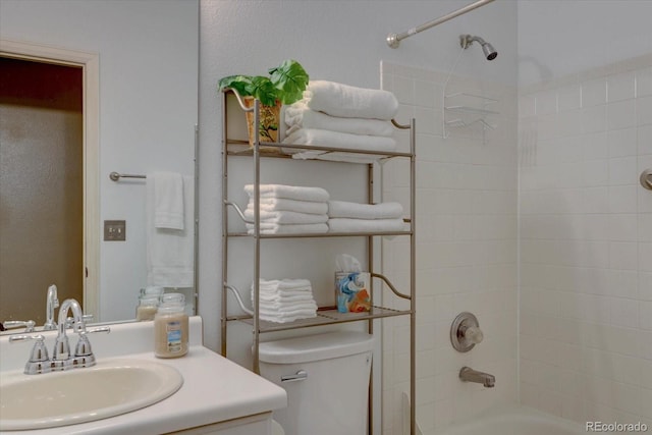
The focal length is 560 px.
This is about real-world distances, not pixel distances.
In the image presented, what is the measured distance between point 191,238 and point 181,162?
0.24 metres

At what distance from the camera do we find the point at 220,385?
4.40 ft

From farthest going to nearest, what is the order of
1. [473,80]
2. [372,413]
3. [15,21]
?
[473,80] > [372,413] > [15,21]

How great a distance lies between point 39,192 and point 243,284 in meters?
0.66

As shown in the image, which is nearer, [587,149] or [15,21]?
[15,21]

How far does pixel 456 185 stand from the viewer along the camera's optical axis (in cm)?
236

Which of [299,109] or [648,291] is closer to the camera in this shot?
[299,109]

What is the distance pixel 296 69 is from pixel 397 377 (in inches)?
48.7

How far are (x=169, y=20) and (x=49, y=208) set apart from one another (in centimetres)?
65

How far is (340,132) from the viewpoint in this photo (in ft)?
5.75

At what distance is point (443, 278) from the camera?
231 centimetres

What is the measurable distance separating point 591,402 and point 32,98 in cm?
230

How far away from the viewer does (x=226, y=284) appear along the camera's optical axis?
1.75 m

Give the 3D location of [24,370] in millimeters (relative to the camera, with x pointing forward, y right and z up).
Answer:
(1411, -761, -386)

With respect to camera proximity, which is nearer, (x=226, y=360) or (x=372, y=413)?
(x=226, y=360)

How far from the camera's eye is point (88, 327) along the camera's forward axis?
5.14 feet

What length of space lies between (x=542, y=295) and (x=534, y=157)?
2.03ft

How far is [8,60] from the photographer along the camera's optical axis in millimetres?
1474

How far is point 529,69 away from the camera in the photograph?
2525 millimetres

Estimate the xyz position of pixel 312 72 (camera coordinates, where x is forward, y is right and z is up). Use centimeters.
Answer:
(197, -5, 51)

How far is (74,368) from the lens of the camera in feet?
4.69

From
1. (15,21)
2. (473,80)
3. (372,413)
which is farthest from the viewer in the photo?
(473,80)

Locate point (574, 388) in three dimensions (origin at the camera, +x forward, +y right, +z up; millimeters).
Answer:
(2342, 1041, -718)
